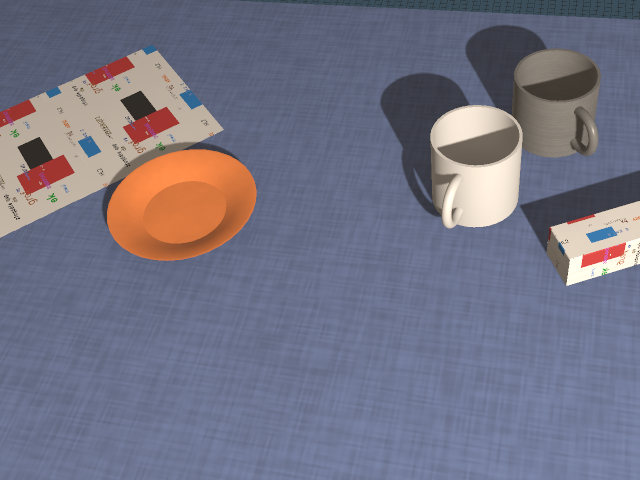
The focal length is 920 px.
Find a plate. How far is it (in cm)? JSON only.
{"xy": [181, 205], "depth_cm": 100.7}
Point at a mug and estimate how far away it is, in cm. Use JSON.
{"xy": [557, 118], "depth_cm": 95.4}
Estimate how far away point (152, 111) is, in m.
1.124
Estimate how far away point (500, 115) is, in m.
0.929
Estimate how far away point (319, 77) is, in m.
1.130
